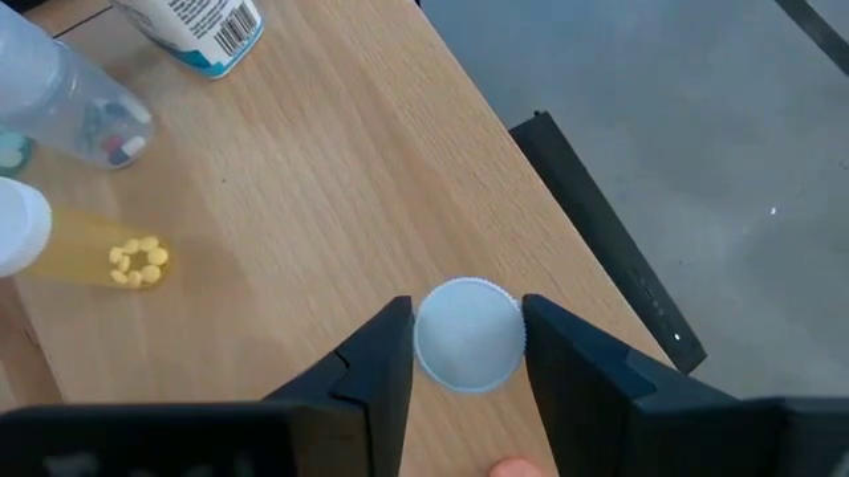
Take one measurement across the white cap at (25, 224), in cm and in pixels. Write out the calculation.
Physical size ≈ 2.2 cm
Opposite edges: (25, 186), (25, 266)
Size in the image = 266 - 186 = 80 px
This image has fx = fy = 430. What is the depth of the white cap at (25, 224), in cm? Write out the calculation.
Distance from the camera = focal length * physical size / size in the image = 430 * 2.2 / 80 = 11.8 cm
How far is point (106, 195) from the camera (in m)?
0.178
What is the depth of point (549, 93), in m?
1.266
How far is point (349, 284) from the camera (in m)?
0.167
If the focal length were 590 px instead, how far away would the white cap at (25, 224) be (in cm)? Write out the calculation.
Distance from the camera = focal length * physical size / size in the image = 590 * 2.2 / 80 = 16.2 cm
